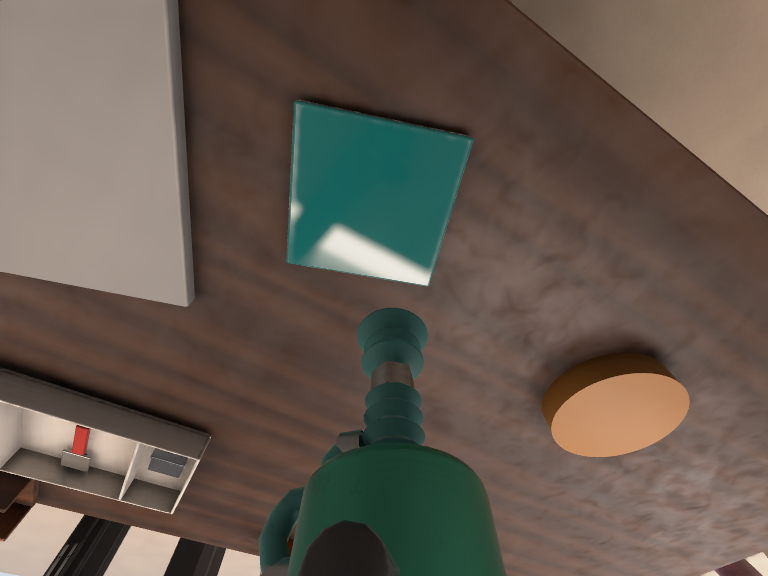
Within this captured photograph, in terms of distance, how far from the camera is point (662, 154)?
0.225m

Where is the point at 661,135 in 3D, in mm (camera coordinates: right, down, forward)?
(173, -95, 219)

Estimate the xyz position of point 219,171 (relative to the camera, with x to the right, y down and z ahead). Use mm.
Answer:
(-110, -78, 233)

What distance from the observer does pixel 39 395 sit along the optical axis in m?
0.327

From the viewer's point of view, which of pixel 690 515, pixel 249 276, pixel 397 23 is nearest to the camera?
pixel 397 23

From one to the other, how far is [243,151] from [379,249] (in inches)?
4.33

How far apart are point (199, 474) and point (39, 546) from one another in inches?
123.00

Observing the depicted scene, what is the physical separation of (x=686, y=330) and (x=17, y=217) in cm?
51.9

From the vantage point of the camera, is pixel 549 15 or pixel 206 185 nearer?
pixel 206 185

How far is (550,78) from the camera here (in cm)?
20.3

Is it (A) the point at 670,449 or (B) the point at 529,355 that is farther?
(A) the point at 670,449

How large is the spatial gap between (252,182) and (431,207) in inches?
4.82

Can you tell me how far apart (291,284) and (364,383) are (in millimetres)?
125

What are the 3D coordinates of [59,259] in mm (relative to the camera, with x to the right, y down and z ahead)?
(-236, -21, 254)

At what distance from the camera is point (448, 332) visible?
30.5 centimetres

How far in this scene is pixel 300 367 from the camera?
12.95 inches

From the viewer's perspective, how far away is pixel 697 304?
286 millimetres

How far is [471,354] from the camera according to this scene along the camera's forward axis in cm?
31.8

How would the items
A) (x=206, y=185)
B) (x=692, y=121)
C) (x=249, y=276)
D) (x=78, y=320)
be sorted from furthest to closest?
(x=692, y=121) → (x=78, y=320) → (x=249, y=276) → (x=206, y=185)

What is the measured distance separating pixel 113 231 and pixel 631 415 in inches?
17.62

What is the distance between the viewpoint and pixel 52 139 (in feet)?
0.690

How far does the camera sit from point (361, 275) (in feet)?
0.874

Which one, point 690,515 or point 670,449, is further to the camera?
point 690,515
